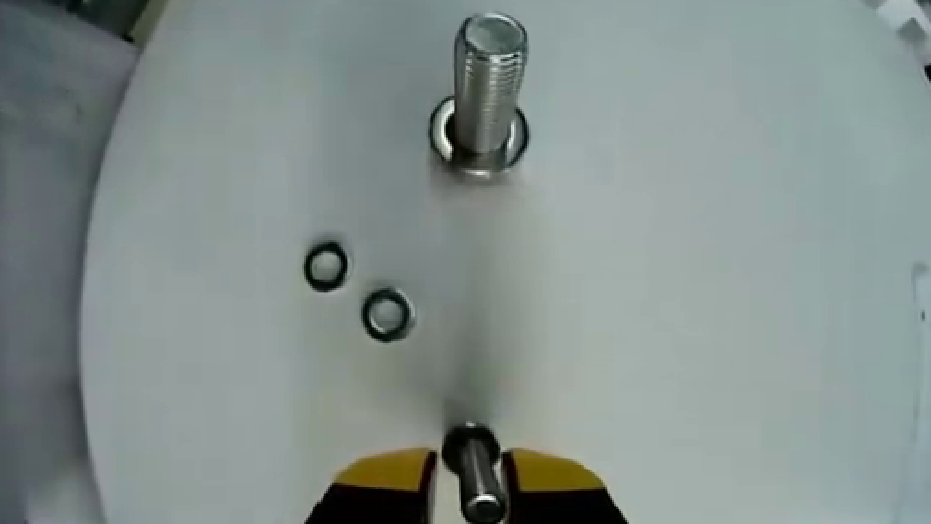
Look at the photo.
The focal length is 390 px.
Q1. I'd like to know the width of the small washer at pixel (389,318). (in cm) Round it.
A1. 2 centimetres

